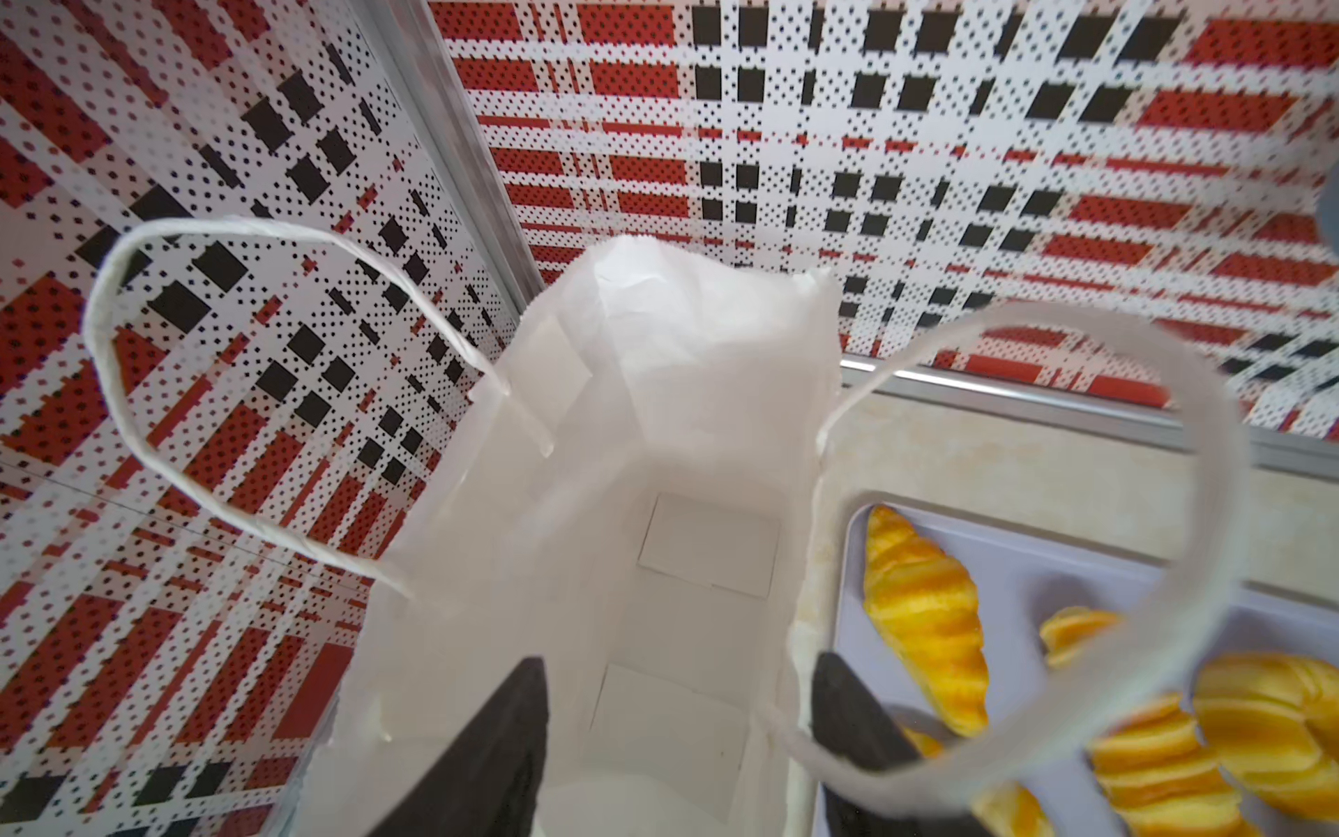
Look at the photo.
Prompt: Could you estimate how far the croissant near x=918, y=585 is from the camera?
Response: ~0.332 m

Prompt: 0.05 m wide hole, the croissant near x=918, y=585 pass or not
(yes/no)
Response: no

